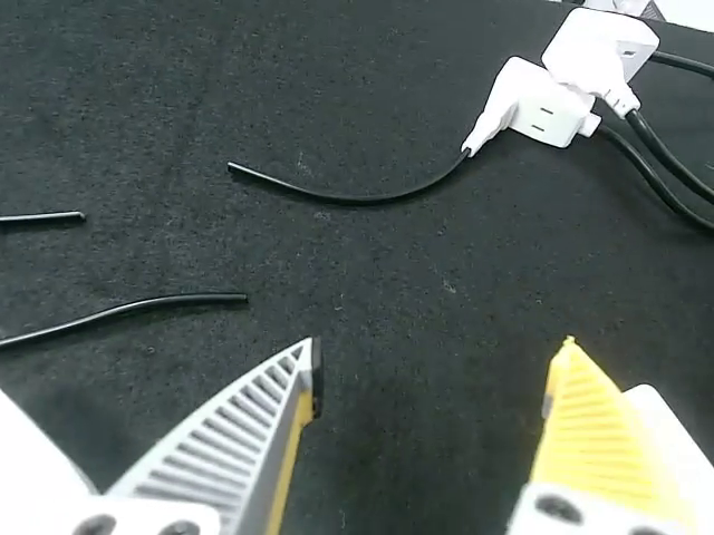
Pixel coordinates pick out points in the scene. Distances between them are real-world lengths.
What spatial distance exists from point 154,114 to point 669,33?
1.113 feet

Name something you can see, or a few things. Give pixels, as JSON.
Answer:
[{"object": "black cord", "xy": [642, 166]}]

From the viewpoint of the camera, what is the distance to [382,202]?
222 millimetres

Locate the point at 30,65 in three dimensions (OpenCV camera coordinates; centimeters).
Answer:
(-14.8, -9.3, 23.7)

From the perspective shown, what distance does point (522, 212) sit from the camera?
232 millimetres

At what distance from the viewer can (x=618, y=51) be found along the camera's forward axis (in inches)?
9.65

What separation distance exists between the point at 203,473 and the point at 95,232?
5.47 inches

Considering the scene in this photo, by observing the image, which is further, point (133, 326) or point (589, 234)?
point (589, 234)

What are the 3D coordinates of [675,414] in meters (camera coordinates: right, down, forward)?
(0.123, 0.056, 0.189)

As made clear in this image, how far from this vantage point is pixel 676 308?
0.705 feet

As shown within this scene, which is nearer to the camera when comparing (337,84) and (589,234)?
(589,234)

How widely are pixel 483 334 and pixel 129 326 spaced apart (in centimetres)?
13.0

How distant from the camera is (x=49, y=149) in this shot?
0.21 m

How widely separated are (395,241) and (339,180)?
3.9 cm

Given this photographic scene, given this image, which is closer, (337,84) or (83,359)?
(83,359)

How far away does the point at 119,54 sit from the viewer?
0.25m

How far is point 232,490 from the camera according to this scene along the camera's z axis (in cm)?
8.3

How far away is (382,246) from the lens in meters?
0.21
